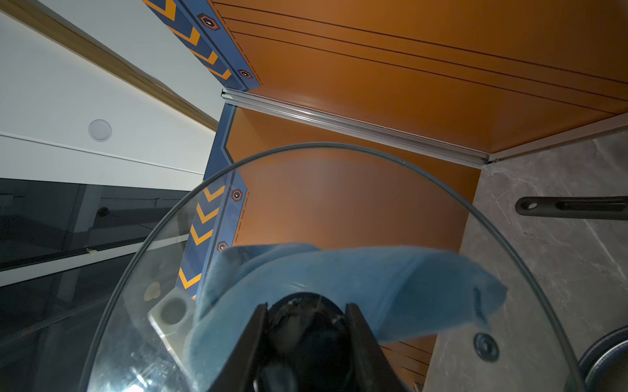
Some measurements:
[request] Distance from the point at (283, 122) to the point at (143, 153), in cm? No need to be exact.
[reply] 156cm
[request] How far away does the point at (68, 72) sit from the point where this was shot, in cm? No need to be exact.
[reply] 120cm
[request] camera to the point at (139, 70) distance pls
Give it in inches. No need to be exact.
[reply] 61in
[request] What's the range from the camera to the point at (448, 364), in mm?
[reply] 607mm
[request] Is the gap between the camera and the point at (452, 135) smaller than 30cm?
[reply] nope
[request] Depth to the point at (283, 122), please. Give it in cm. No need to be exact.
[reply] 83cm
